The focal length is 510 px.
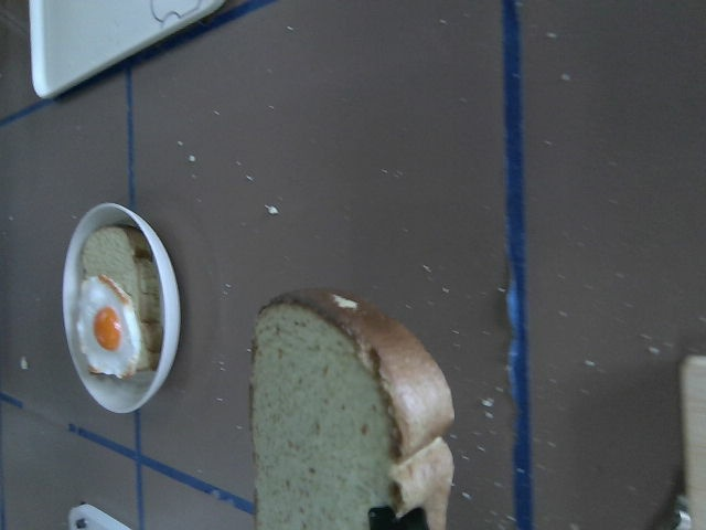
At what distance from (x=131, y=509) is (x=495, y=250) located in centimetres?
52.3

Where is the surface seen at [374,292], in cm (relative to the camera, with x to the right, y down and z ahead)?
(1.4, 1.9, 34.5)

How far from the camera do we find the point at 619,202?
247 millimetres

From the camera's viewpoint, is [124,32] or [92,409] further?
[92,409]

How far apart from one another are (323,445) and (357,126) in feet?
0.811

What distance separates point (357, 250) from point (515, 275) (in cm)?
11.4

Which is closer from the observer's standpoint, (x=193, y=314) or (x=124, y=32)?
(x=193, y=314)

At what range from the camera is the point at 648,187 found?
0.785ft

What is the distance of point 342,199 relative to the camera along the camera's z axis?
0.361 m

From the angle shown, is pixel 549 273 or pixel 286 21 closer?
pixel 549 273

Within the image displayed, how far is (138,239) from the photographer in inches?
19.99

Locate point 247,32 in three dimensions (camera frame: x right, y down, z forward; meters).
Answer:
(-0.088, -0.190, 0.421)

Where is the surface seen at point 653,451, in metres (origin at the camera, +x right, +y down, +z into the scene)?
(0.142, 0.089, 0.242)

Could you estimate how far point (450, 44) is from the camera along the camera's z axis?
30.2cm

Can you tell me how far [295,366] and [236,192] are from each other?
11.94 inches

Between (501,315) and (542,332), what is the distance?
0.079 feet

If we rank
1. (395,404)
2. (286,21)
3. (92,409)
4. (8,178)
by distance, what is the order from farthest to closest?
(8,178) → (92,409) → (286,21) → (395,404)

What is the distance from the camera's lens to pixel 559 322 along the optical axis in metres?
0.267

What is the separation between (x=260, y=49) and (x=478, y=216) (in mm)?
237

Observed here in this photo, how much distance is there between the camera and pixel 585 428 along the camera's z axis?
261 mm

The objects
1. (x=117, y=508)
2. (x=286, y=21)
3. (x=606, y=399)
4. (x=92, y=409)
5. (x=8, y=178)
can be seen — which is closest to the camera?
(x=606, y=399)

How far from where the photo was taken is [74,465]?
26.73 inches

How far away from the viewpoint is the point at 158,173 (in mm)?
519
